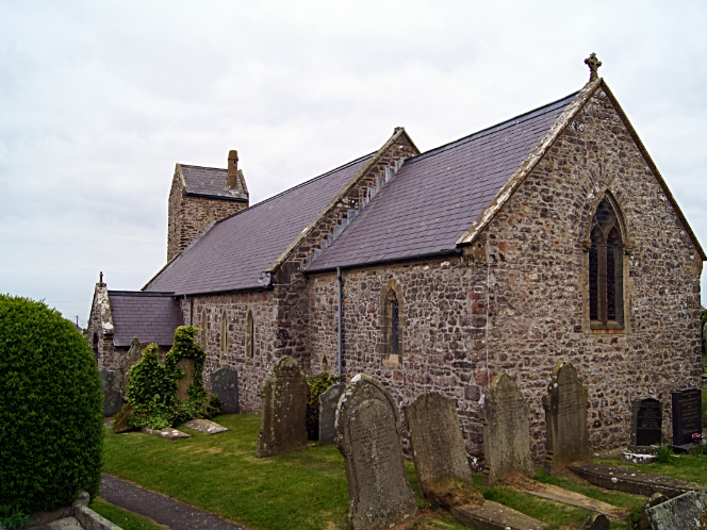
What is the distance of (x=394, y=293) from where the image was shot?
42.1 ft

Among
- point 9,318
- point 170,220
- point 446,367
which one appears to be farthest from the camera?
point 170,220

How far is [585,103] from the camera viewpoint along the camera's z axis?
12.5 m

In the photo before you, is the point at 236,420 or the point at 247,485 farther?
the point at 236,420

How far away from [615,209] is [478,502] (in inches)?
317

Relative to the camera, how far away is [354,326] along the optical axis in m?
14.2

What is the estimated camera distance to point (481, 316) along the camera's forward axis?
10.5 metres

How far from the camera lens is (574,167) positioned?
12203 millimetres

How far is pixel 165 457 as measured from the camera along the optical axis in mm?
12047

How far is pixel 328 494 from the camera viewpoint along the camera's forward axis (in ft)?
29.7

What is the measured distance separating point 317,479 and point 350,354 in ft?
15.5

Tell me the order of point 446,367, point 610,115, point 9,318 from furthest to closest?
point 610,115 → point 446,367 → point 9,318

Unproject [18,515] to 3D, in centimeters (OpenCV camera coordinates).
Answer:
(-409, 307, 691)

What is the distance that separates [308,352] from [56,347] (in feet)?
31.0

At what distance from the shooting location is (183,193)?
34.1 meters

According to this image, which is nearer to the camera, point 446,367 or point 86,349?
point 86,349

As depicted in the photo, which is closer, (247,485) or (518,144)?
(247,485)

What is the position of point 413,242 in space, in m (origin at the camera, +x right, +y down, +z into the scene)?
(1.35, -0.51, 12.59)

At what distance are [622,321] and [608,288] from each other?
31.7 inches

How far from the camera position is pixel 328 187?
2089 centimetres

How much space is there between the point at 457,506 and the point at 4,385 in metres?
6.21

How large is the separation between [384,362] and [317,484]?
394 cm

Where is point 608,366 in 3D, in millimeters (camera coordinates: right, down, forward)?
(5639, 2249, 12342)
